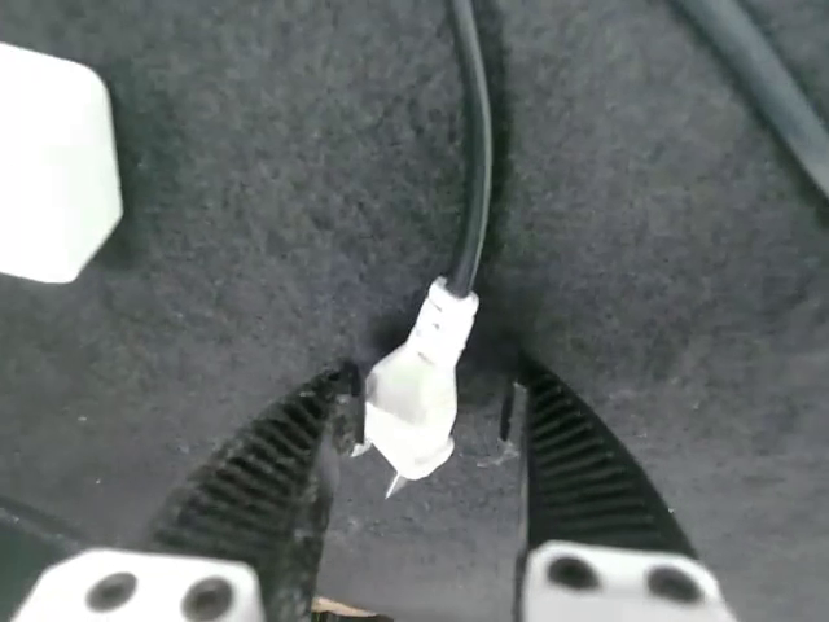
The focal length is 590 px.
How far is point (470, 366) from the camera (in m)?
0.127
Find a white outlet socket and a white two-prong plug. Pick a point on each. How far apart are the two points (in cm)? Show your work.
White outlet socket: pixel (52, 161), depth ~ 8.7 cm
White two-prong plug: pixel (415, 395), depth ~ 11.9 cm
Gap in the image plane ~ 6.7 cm
Depth gap = 11.9 - 8.7 = 3.2 cm
Distance = sqrt(gap in the image plane**2 + depth gap**2) = sqrt(6.7**2 + 3.2**2) = 7.4 cm
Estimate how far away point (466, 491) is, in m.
0.160
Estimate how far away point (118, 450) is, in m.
0.164
